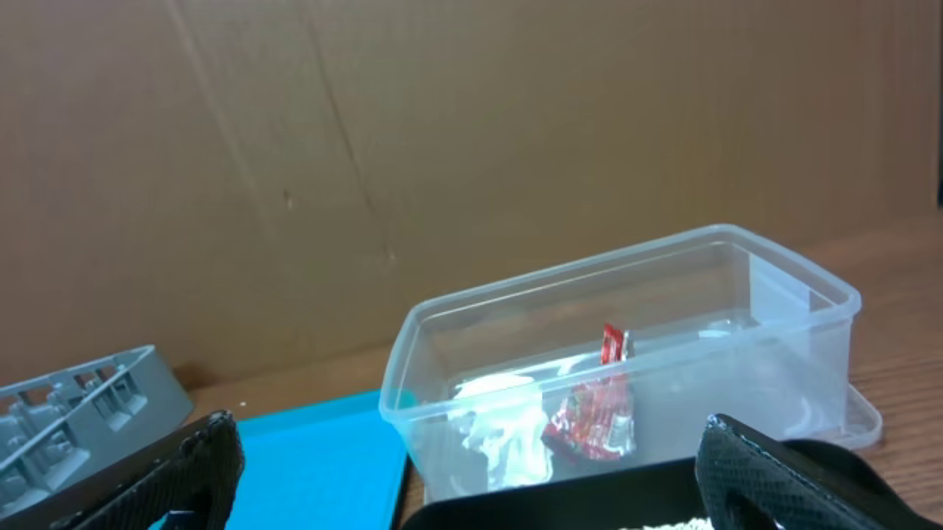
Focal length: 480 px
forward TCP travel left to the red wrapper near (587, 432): 17 centimeters
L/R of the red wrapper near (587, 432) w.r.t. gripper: Right
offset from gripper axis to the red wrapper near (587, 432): 8 centimeters right; 16 centimeters down
